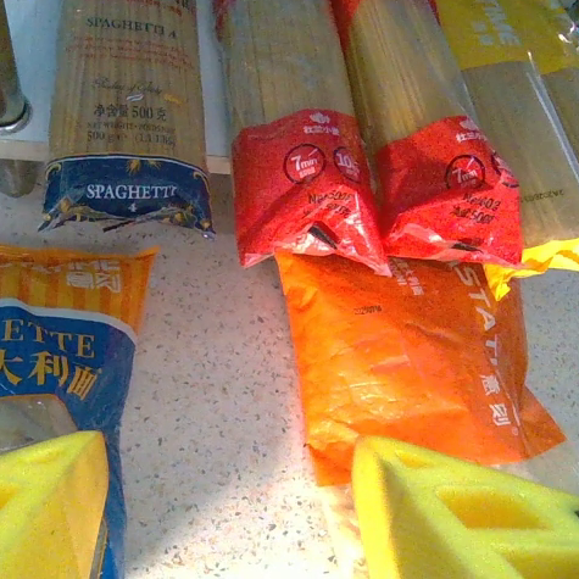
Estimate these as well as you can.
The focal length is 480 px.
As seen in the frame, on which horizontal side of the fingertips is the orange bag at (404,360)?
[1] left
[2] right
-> [2]
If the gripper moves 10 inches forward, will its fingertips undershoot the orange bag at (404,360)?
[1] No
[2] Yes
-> [1]
